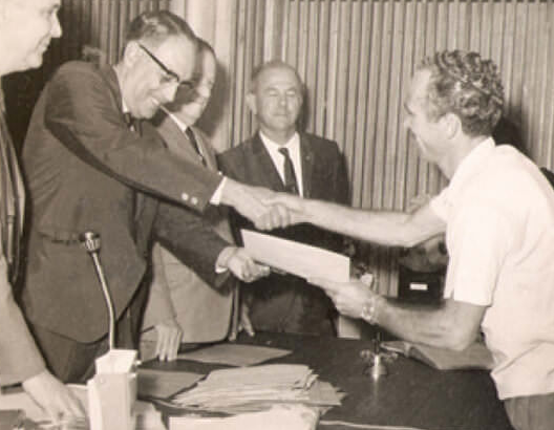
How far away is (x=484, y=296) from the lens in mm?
2227

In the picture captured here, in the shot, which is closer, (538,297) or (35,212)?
(538,297)

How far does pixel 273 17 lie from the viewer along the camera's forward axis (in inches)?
247

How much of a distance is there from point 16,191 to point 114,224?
0.65 meters

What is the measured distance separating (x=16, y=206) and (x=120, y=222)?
2.26ft

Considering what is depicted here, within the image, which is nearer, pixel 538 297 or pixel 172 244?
pixel 538 297

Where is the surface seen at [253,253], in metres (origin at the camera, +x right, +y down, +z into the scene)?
(-0.07, 0.12, 2.81)

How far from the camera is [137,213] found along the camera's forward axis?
3.06 m

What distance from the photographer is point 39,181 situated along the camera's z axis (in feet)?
9.04

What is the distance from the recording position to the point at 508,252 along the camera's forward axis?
7.41 ft

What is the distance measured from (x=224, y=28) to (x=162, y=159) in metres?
3.50

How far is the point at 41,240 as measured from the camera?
8.89ft

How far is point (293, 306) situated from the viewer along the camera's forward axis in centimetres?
474

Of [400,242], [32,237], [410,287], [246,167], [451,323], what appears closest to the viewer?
[451,323]

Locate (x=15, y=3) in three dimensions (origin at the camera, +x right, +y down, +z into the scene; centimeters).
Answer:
(-60, -48, 208)

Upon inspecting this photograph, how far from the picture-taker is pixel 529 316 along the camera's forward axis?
2.28m

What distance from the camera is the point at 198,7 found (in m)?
5.93

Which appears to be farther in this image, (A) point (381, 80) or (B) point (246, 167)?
(A) point (381, 80)

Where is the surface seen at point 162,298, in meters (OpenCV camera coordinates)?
(-0.40, 0.29, 3.16)

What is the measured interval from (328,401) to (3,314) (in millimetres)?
921

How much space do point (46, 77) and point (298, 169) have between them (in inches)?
102

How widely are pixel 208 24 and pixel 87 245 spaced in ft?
12.3

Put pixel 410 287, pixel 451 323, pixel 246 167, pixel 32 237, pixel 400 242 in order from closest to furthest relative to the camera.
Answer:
pixel 451 323, pixel 32 237, pixel 400 242, pixel 246 167, pixel 410 287
